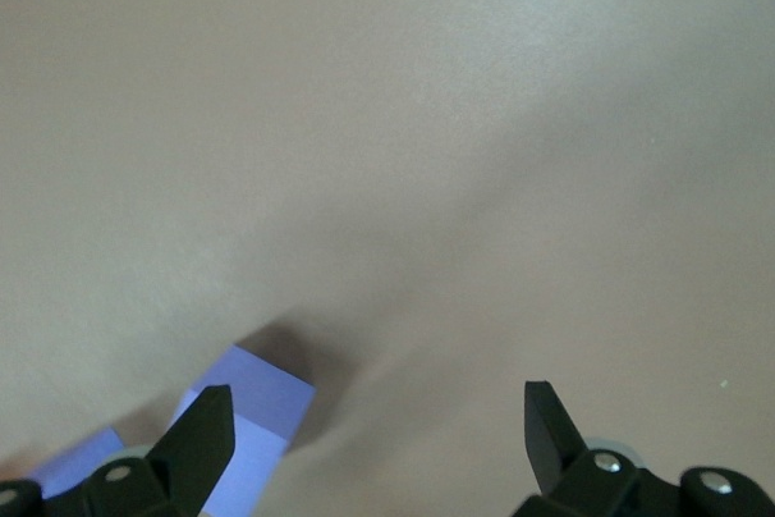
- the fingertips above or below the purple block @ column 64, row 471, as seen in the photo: above
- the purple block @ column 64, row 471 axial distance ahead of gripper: 11.3 cm
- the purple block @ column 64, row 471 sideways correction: 19.1 cm left
